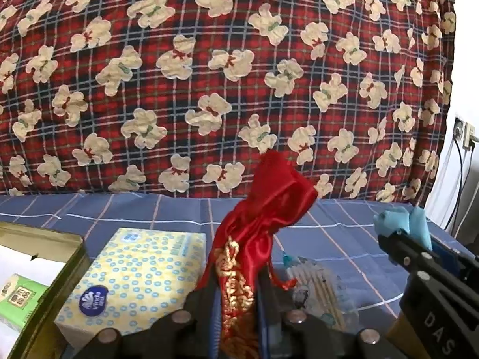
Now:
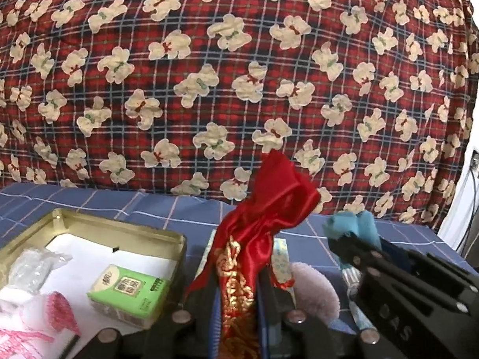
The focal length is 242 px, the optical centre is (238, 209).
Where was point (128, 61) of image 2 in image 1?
[52, 58]
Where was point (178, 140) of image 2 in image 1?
[107, 132]
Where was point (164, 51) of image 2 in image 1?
[85, 41]
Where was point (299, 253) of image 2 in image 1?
hidden
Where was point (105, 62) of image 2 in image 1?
[32, 63]
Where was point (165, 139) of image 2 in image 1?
[93, 133]
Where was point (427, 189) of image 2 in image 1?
[407, 162]
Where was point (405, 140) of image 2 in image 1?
[374, 107]
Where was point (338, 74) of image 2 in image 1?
[283, 37]
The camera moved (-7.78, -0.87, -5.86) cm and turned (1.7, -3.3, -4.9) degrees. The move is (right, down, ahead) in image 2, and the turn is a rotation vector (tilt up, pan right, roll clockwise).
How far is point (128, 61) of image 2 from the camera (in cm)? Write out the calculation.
Same point in image 1: (52, 58)
Lens distortion: too large to triangulate
Estimated depth ≈ 33.0 cm
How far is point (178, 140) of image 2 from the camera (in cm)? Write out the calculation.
Same point in image 1: (107, 132)
Lens distortion: too large to triangulate
Estimated depth ≈ 41.7 cm
